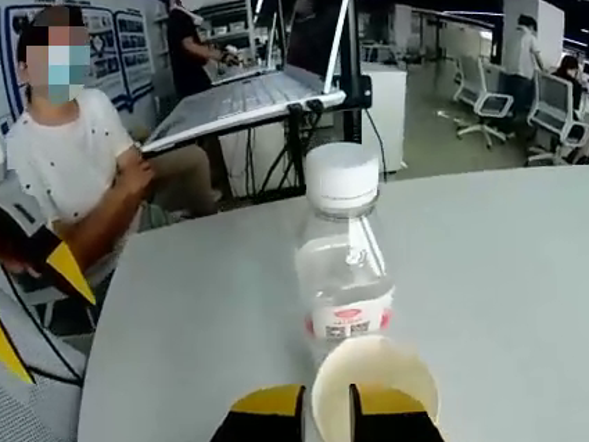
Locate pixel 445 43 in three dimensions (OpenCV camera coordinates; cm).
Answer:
(235.1, -300.7, 369.4)

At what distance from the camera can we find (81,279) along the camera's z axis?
0.15m

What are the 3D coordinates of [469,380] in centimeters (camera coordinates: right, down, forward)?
(13.9, 12.6, 17.9)

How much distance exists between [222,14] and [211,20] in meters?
0.18

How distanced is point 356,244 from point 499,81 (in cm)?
325.9

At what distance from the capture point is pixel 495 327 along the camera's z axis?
21.2cm

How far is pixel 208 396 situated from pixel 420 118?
347.1 cm

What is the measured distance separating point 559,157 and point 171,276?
3.10 m

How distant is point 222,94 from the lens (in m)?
0.47

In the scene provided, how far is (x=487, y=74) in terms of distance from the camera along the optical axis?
2231 millimetres

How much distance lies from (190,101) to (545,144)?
323.6 cm

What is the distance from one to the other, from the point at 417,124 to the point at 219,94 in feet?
9.55

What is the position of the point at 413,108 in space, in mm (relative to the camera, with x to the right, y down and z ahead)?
(1470, -1467, 3322)

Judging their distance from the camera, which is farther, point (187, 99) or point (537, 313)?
point (187, 99)

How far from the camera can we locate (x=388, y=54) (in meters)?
4.15

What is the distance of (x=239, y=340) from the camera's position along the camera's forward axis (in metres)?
0.25

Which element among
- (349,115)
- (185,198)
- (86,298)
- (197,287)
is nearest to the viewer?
(86,298)

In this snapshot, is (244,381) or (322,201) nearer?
(322,201)

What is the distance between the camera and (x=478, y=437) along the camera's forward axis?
138mm

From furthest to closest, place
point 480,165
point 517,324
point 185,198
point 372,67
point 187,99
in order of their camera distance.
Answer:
point 480,165, point 372,67, point 185,198, point 187,99, point 517,324

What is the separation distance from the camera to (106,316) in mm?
284

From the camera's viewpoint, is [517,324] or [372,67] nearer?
[517,324]

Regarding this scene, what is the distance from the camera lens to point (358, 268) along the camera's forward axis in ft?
0.43
